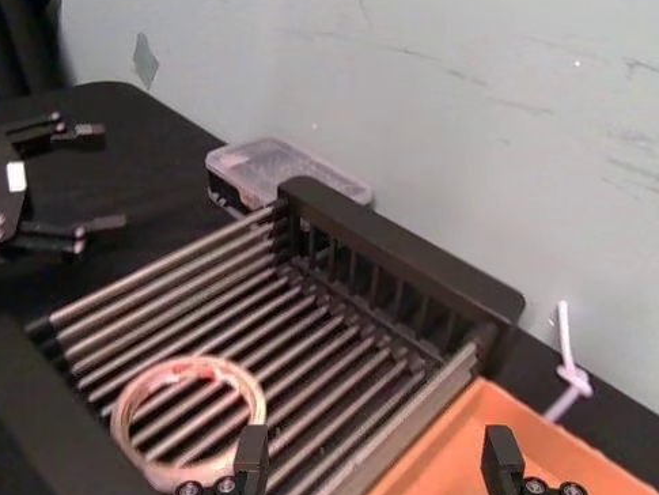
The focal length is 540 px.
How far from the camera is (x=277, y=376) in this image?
1.259 feet

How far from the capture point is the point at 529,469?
33.0cm

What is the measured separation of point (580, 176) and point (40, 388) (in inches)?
13.71

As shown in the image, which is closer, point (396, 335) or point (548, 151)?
point (548, 151)

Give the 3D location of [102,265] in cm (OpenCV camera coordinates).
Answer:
(-20.2, 1.7, 48.8)

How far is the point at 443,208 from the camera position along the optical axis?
18.18 inches

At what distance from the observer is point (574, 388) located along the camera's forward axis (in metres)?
0.37

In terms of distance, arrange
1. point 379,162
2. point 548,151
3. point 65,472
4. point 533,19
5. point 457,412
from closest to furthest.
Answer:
point 65,472
point 457,412
point 533,19
point 548,151
point 379,162

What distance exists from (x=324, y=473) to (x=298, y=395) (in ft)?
0.20

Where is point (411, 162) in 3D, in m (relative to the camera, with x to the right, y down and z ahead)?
(0.071, -0.074, 0.469)

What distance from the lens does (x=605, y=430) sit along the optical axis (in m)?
0.36

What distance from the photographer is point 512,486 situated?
152 millimetres

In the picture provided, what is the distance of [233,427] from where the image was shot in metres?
0.34

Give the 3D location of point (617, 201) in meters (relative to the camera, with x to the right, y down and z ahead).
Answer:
(0.190, -0.030, 0.344)

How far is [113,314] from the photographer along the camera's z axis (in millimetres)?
359

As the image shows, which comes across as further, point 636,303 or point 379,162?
point 379,162

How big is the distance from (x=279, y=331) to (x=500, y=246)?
19.1 cm

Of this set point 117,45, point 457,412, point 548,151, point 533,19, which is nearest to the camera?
point 457,412

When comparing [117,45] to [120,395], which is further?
[117,45]

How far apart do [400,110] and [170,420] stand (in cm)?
30.2

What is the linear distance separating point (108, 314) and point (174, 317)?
57mm

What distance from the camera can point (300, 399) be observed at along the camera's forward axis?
14.14 inches

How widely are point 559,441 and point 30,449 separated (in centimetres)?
28.7
